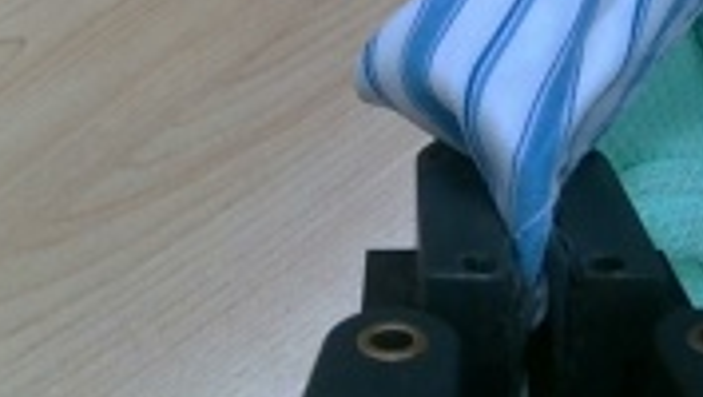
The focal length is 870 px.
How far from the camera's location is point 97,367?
0.210 meters

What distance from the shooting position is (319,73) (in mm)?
234

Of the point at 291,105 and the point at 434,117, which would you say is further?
the point at 291,105

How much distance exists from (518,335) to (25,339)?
16.1 centimetres

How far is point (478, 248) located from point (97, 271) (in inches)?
6.15

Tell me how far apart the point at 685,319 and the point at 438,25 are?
0.125 ft

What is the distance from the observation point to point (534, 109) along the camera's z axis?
84mm

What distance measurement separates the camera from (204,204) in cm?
22.3

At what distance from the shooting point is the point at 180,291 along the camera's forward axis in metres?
0.215

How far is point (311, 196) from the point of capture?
0.728 feet

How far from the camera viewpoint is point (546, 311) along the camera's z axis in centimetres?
8.7

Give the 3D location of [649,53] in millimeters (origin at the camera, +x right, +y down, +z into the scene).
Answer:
(30, -15, 84)

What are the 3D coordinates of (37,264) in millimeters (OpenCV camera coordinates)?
(-77, 16, 220)

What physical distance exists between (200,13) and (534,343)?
17.7 cm

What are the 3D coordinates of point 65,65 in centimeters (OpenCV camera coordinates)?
(-7.7, -3.6, 23.8)

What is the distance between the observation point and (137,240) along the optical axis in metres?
0.221

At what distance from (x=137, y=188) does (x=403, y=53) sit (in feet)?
0.484

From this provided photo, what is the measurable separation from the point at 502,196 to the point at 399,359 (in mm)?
24

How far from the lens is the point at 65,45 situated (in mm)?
240
